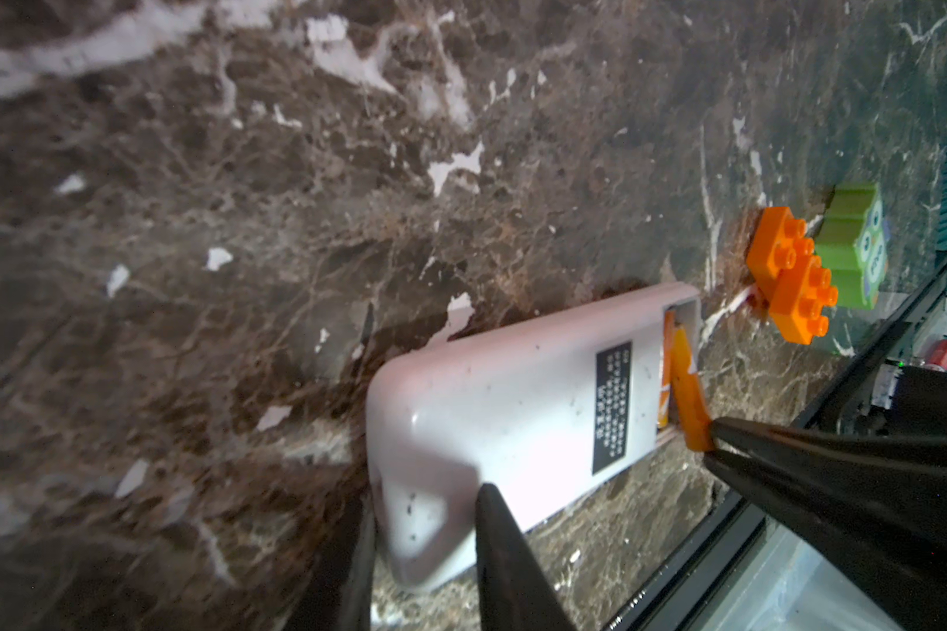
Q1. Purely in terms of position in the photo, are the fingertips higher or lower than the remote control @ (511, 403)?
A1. Lower.

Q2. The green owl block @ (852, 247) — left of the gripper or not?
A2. Nope.

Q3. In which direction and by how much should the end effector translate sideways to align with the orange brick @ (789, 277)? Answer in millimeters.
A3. Right: 182 millimeters.

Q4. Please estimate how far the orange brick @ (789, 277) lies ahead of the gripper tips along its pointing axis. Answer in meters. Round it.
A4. Roughly 0.11 meters.

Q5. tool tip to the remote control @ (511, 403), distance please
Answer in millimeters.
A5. Roughly 32 millimeters.

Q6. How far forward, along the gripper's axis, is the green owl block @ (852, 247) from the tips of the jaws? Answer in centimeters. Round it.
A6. Roughly 15 centimeters.

